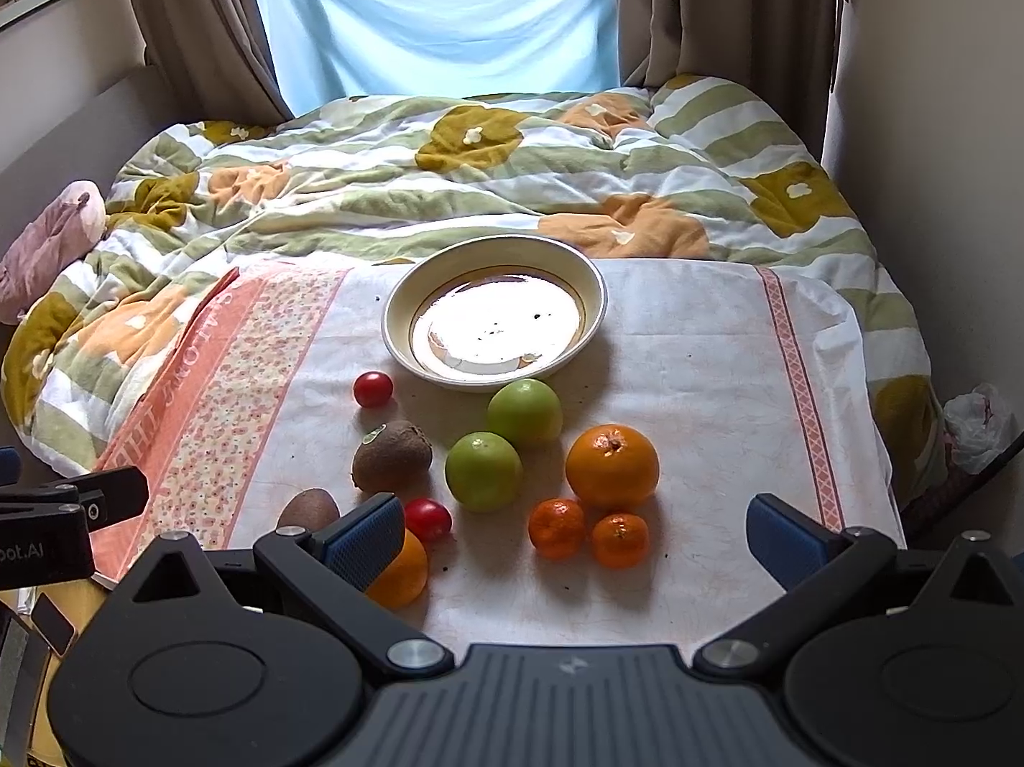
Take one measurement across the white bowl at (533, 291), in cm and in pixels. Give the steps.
True size ≈ 20.1 cm
Opposite edges: (384, 340), (604, 283)
Size in pixels = √((604 - 384)² + (340 - 283)²) = 227 px
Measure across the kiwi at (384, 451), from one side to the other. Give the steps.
True size ≈ 4.6 cm
Opposite edges: (371, 432), (407, 485)
Size in pixels = √((407 - 371)² + (485 - 432)²) = 64 px
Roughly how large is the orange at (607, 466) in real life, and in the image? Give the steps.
True size ≈ 6.2 cm
Opposite edges: (565, 471), (658, 461)
Size in pixels = √((658 - 565)² + (471 - 461)²) = 94 px
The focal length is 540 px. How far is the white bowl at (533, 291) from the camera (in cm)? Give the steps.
Distance from the camera = focal length × true size / size in pixels = 540 × 20.1 / 227 = 47.8 cm
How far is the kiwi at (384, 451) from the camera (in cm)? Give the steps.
Distance from the camera = focal length × true size / size in pixels = 540 × 4.6 / 64 = 38.8 cm
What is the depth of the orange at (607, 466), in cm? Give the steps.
Distance from the camera = focal length × true size / size in pixels = 540 × 6.2 / 94 = 35.6 cm
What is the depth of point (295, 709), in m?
0.043
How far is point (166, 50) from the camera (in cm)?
115.2
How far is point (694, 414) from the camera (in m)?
0.419
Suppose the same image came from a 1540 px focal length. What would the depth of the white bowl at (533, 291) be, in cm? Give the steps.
Distance from the camera = focal length × true size / size in pixels = 1540 × 20.1 / 227 = 136.4 cm
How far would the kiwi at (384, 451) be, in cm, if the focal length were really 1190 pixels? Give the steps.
Distance from the camera = focal length × true size / size in pixels = 1190 × 4.6 / 64 = 85.5 cm
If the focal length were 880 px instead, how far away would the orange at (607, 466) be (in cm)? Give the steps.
Distance from the camera = focal length × true size / size in pixels = 880 × 6.2 / 94 = 58.0 cm
